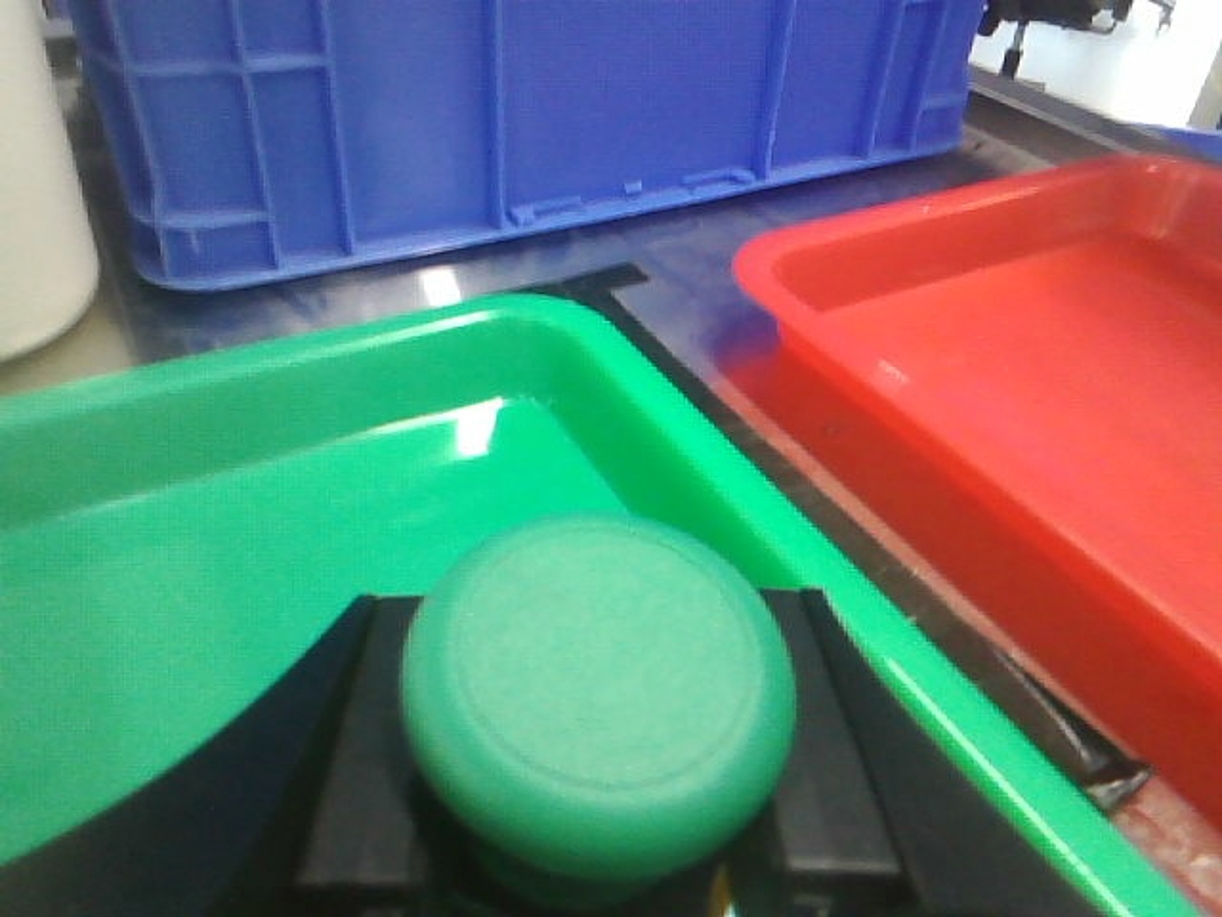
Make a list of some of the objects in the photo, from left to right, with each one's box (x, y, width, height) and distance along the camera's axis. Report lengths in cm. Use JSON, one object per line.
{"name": "green plastic tray", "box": [0, 296, 1193, 621], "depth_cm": 26.3}
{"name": "blue plastic crate", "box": [69, 0, 914, 288], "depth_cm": 33.9}
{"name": "red plastic tray", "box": [731, 157, 491, 666], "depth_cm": 33.9}

